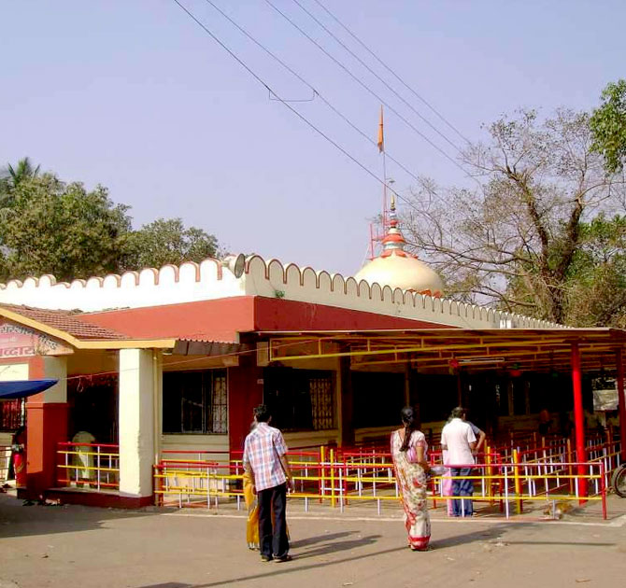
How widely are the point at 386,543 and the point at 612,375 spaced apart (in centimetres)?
1624

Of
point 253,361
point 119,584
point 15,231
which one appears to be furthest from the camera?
point 15,231

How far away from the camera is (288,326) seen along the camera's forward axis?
13.8m

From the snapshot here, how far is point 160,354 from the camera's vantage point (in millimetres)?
12367

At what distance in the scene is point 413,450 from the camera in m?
8.23

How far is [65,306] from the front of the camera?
52.9 feet

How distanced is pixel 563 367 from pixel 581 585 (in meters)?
14.5

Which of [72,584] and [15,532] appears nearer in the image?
[72,584]

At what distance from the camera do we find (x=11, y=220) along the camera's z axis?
91.0 feet

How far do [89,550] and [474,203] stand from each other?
78.8ft

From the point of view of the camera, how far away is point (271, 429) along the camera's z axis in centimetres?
793

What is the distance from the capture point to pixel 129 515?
11289 mm

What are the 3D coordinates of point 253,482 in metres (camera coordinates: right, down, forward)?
(-0.60, 1.92, 8.05)

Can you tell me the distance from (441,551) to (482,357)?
24.2 feet

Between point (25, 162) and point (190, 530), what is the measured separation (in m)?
31.3

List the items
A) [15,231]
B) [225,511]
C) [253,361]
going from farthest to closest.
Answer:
[15,231]
[253,361]
[225,511]

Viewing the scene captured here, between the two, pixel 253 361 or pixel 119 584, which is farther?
pixel 253 361

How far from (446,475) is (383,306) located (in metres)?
6.99

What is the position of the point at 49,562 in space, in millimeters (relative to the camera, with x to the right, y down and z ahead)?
(-2714, 2762, 8125)

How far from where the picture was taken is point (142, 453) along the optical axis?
469 inches

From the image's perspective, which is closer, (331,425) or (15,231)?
(331,425)

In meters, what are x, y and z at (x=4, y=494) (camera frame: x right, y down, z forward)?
(-5.62, 3.65, 14.38)

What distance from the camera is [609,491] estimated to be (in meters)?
11.9
